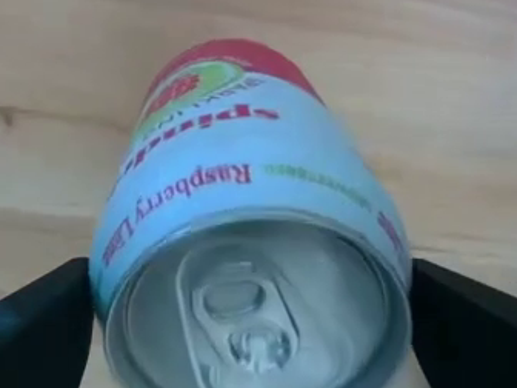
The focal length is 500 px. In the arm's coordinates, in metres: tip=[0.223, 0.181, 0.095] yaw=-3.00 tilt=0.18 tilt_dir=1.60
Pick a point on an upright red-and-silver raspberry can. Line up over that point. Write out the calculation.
Upright red-and-silver raspberry can: pixel (250, 288)
Spot straight below the gripper: (261, 287)
Offset right in the image ≈ -0.004 m
Offset up in the image ≈ 0.010 m
Image right, in the arm's axes = (cos(yaw), sin(yaw)) = (cos(-3.00), sin(-3.00)) = (-0.990, -0.141)
Image up, in the arm's axes = (-sin(yaw), cos(yaw)) = (0.141, -0.990)
Move = offset right × image right + offset up × image up = -0.004 × (-0.990, -0.141) + 0.010 × (0.141, -0.990) = (0.005, -0.009) m
Target = tip + move = (0.223, 0.181) + (0.005, -0.009) = (0.228, 0.172) m
Length of the move = √(0.005² + (-0.009)²) = 0.010 m
Lined up before the move (within 0.02 m)? 0.010 < 0.02, so yes
